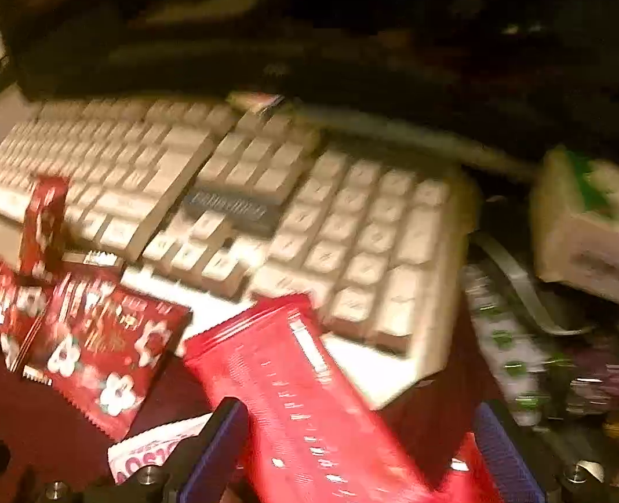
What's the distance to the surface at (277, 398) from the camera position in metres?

About 0.115 m from the camera.

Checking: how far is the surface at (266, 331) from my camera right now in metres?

Depth: 0.129 m.

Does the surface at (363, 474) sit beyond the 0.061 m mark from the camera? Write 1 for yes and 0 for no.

1

